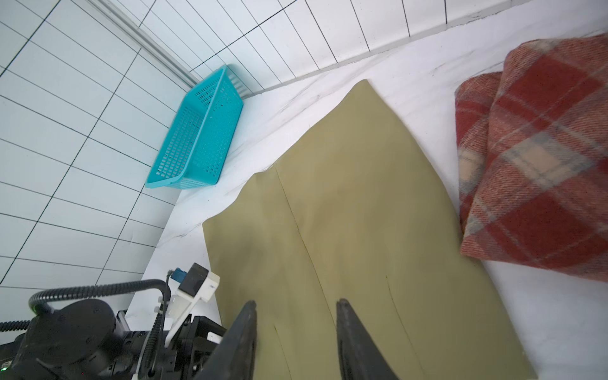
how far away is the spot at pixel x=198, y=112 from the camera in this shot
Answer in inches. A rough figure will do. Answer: About 30 in.
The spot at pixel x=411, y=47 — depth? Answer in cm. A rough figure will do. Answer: About 38 cm.
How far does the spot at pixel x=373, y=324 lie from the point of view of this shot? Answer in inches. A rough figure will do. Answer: About 10 in.
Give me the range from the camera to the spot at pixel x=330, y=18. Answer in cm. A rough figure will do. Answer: About 41 cm.
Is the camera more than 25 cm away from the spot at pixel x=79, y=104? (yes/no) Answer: Yes.
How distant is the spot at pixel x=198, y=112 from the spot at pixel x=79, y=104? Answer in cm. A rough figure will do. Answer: About 30 cm.
